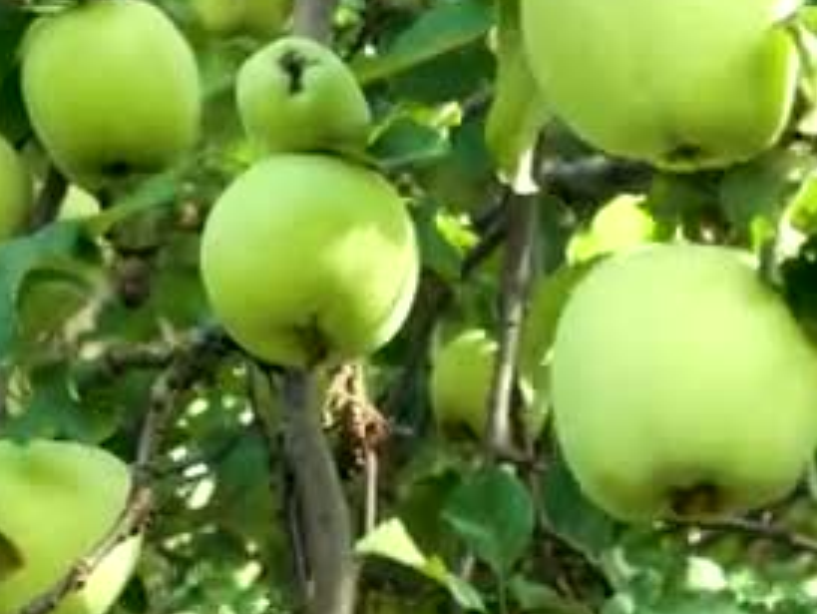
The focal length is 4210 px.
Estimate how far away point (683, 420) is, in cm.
98.4
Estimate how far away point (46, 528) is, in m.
1.168
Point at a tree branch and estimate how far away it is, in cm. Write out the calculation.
Pixel: (513, 321)
Endpoints: (498, 459), (528, 151)
Span in pixels = √((528 - 498)² + (459 - 151)²) = 309 px
Physical span ≈ 10.7 cm
Distance = focal length × physical span / span in pixels = 4210 × 10.7 / 309 = 145.8 cm
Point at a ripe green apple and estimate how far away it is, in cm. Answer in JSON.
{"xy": [662, 22], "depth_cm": 98.0}
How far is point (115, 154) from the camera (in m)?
1.245
